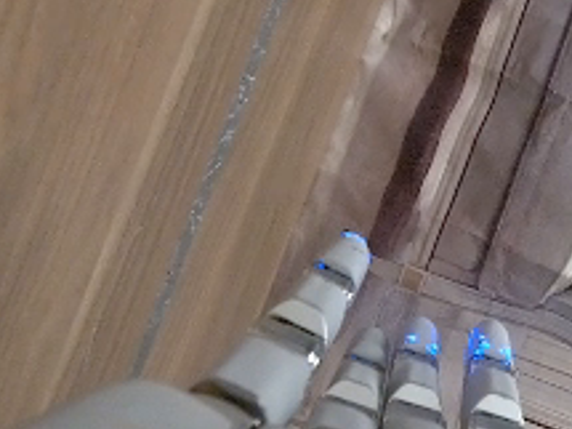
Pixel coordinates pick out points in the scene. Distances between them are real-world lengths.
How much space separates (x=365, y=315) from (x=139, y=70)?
14.69 inches

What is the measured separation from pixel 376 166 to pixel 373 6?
0.465ft

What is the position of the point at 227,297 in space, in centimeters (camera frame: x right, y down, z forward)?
(-4.3, 6.4, 51.6)

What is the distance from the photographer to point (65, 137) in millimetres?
266

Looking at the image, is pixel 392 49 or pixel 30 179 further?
pixel 392 49

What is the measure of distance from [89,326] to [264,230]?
234 millimetres

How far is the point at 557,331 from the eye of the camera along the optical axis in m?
0.579

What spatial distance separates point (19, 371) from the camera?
291 mm

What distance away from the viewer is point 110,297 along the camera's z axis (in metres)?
0.340

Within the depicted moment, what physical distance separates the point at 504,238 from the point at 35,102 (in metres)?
0.429

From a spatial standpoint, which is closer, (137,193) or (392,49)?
(137,193)

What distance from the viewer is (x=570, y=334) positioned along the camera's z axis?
57.7 cm

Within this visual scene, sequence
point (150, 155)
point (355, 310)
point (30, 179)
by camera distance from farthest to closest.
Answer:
1. point (355, 310)
2. point (150, 155)
3. point (30, 179)

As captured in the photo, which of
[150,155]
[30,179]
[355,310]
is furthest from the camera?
[355,310]

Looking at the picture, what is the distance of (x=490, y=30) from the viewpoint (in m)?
0.604

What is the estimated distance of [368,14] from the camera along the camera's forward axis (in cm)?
61.0

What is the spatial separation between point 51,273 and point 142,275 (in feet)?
0.265

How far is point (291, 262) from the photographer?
648 mm

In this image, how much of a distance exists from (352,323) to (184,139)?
31.4 cm

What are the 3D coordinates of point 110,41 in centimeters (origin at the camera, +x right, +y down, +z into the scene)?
(-5.9, -5.7, 27.0)

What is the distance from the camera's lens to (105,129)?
0.943 feet

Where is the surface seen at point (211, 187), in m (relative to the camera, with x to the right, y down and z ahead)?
(-0.040, -0.013, 0.410)
